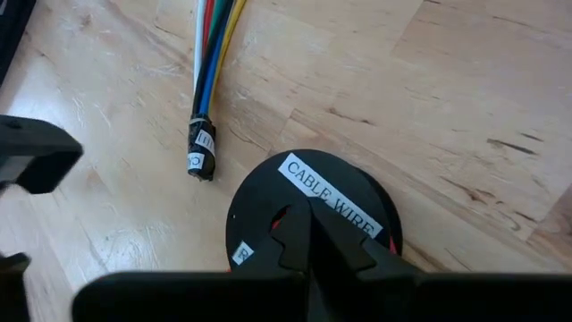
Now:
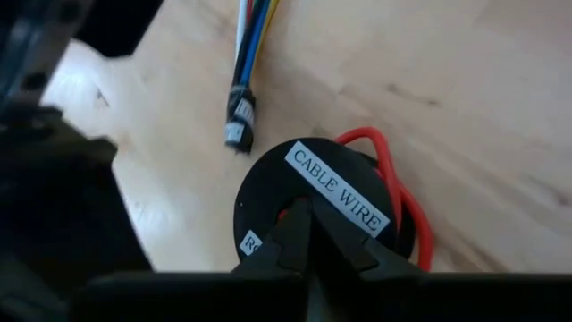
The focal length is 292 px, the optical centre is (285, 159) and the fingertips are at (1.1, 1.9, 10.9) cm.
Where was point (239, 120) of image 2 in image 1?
[199, 149]
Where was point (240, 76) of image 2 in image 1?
[199, 107]
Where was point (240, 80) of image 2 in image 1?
[199, 112]
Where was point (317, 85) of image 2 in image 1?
[269, 111]
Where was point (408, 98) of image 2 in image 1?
[347, 119]
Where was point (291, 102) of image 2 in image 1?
[247, 129]
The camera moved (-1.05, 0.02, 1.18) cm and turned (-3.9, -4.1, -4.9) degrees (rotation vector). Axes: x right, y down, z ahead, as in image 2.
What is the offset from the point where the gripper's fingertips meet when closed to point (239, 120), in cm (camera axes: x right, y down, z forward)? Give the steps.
Same point in image 1: (199, 149)
Lens distortion: small
Without the rotation = (199, 149) rotated by (3.9, 4.1, 4.9) degrees = (223, 123)
Parallax in x = 223 - 239 = -16 px
Pixels from centre = 223 - 285 = -62 px
Depth = (focal length * move right - pixels from centre * move ahead) / parallax = (292 * (-1.05) - (-62) * 1.18) / (-16) = (-306.6 - (-73.16)) / (-16) = -233.44 / (-16) = 14.6 cm
Right of the camera = (x - centre x) * depth / focal length = (239 - 285) * 14.6 / 292 = -2.3 cm
Down from the camera = (y - centre y) * depth / focal length = (120 - 159) * 14.6 / 292 = -1.9 cm
From the fingertips = (right, down, depth) - fingertips = (-2.3, -1.9, 14.6) - (1.1, 1.9, 10.9) = (-3.4, -3.8, 3.7) cm
Is that point where the fingertips would close? no
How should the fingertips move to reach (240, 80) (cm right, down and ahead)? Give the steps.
Same point in image 1: (199, 112)
Lens distortion: small
Without the rotation = (199, 112) rotated by (3.9, 4.1, 4.9) degrees = (225, 86)
Parallax in x = 225 - 240 = -15 px
Pixels from centre = 225 - 285 = -60 px
Depth = (focal length * move right - pixels from centre * move ahead) / parallax = (292 * (-1.05) - (-60) * 1.18) / (-15) = (-306.6 - (-70.8)) / (-15) = -235.8 / (-15) = 15.7 cm
Right of the camera = (x - centre x) * depth / focal length = (240 - 285) * 15.7 / 292 = -2.4 cm
Down from the camera = (y - centre y) * depth / focal length = (80 - 159) * 15.7 / 292 = -4.2 cm
From the fingertips = (right, down, depth) - fingertips = (-2.4, -4.2, 15.7) - (1.1, 1.9, 10.9) = (-3.5, -6.1, 4.8) cm
Is that point where the fingertips would close? no
